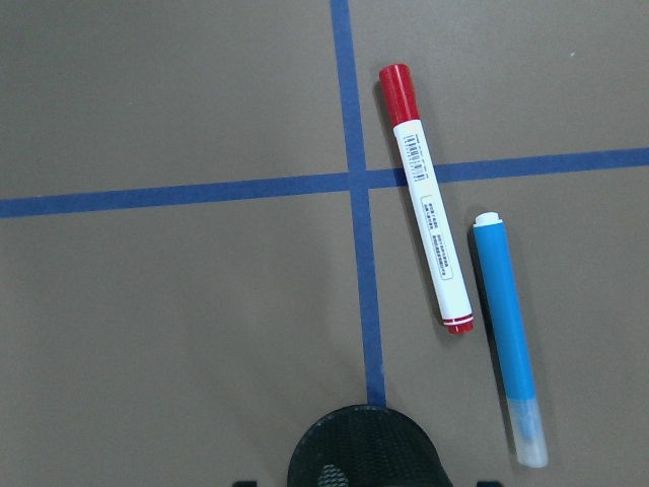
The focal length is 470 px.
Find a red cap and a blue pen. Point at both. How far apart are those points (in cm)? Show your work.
Red cap: pixel (398, 85), depth ~ 24.3 cm
Blue pen: pixel (490, 233), depth ~ 24.2 cm
Offset in the image plane ~ 9.0 cm
Depth offset = 24.3 - 24.2 = 0.1 cm
Distance = sqrt(offset in the image plane**2 + depth offset**2) = sqrt(9.0**2 + 0.1**2) = 9.0 cm
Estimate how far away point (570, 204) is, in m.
0.256
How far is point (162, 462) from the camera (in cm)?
24.7
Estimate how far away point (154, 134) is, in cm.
25.2
